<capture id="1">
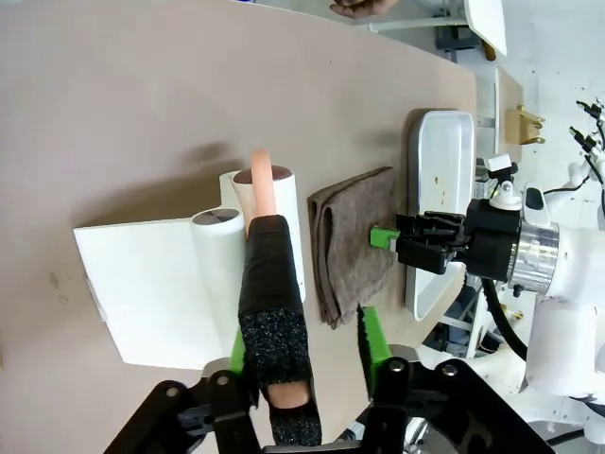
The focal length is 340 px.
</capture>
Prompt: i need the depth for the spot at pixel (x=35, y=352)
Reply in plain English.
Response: Looks like 15.9 centimetres.

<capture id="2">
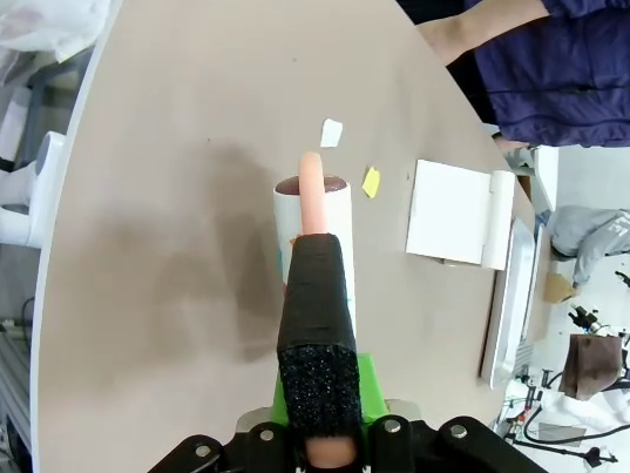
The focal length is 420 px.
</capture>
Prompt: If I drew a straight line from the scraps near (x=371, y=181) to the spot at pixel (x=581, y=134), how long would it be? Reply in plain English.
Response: It comes to 51.3 centimetres.

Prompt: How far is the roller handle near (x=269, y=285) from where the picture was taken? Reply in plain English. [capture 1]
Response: Roughly 11.3 centimetres.

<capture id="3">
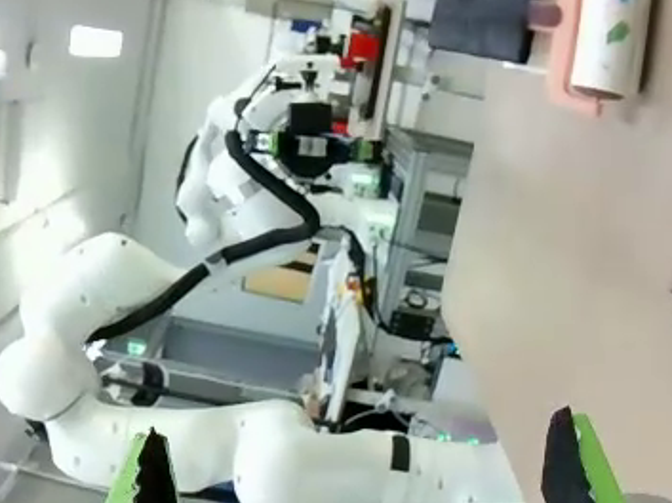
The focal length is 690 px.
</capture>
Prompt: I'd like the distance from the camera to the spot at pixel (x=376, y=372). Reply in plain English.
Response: Maybe 251.6 centimetres.

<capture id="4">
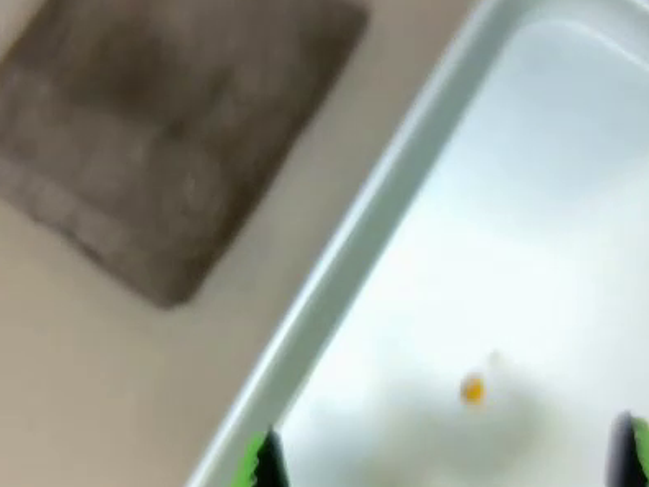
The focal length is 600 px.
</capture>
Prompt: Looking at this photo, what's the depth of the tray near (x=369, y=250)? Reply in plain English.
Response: 23.9 centimetres or so.

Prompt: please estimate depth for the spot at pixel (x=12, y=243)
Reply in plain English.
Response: I'd say 26.3 centimetres.

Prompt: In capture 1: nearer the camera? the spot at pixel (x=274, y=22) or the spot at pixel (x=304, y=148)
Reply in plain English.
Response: The spot at pixel (x=274, y=22) sits closer.

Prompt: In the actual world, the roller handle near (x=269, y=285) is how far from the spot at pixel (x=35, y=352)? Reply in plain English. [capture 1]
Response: Somewhere around 17.6 centimetres.

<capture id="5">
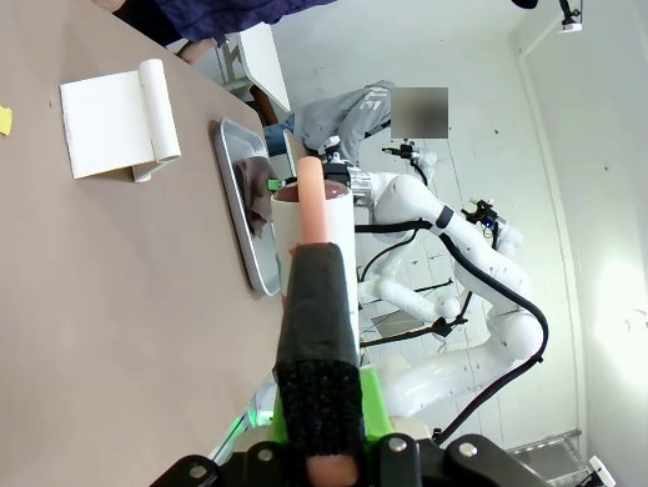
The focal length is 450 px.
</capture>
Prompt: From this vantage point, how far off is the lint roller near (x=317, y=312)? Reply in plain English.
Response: Close to 10.8 centimetres.

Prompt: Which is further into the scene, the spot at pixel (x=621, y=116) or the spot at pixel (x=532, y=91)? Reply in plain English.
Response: I'd go with the spot at pixel (x=532, y=91).

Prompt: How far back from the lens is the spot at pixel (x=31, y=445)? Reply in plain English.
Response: About 26.0 centimetres from the camera.

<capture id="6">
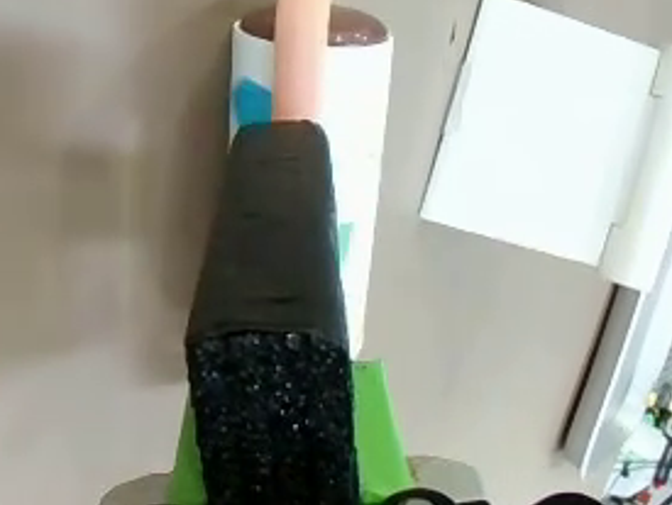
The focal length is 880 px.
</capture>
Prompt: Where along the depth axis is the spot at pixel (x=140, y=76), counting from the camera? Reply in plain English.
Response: Roughly 21.8 centimetres from the viewpoint.

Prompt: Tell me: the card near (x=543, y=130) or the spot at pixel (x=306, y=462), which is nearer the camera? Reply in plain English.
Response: That's the spot at pixel (x=306, y=462).

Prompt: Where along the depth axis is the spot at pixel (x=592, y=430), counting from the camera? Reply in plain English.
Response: Roughly 76.1 centimetres from the viewpoint.

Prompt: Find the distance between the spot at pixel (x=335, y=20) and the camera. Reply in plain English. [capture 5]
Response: Around 329.9 centimetres.

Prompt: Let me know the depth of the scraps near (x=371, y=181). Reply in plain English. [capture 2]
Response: Looks like 37.3 centimetres.

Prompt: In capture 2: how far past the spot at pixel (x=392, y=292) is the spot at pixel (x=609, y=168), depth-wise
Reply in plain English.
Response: Around 285.8 centimetres, I think.

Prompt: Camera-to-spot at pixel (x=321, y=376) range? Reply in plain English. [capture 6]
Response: The spot at pixel (x=321, y=376) sits about 10.2 centimetres away.

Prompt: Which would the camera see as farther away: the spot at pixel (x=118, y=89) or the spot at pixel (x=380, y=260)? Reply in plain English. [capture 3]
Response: The spot at pixel (x=118, y=89) is deeper.

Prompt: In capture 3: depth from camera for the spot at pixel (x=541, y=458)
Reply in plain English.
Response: 55.1 centimetres from the camera.

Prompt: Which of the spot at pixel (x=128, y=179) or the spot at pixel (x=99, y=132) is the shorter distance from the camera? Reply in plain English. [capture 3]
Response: The spot at pixel (x=99, y=132), by the look of it.

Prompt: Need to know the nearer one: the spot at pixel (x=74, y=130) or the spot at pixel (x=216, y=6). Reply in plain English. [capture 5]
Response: Pretty sure it's the spot at pixel (x=74, y=130).

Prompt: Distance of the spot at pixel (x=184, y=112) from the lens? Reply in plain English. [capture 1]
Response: Around 21.4 centimetres.

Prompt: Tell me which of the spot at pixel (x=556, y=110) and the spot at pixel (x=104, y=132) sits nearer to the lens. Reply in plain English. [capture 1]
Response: The spot at pixel (x=104, y=132) is in front.

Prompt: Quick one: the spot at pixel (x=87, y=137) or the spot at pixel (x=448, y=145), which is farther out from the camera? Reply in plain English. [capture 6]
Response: the spot at pixel (x=448, y=145)

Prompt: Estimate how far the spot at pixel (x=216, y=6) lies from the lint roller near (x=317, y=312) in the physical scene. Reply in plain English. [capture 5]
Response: About 78.5 centimetres.

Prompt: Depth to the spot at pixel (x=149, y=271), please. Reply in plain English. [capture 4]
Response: The depth is 24.2 centimetres.

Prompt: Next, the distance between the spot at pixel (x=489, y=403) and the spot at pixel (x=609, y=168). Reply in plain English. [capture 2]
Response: Roughly 348.2 centimetres.

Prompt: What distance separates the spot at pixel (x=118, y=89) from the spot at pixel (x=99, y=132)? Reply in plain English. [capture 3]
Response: ~46.6 centimetres

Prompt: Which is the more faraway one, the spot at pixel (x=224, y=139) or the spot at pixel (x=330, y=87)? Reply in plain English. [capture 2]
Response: My answer is the spot at pixel (x=330, y=87).

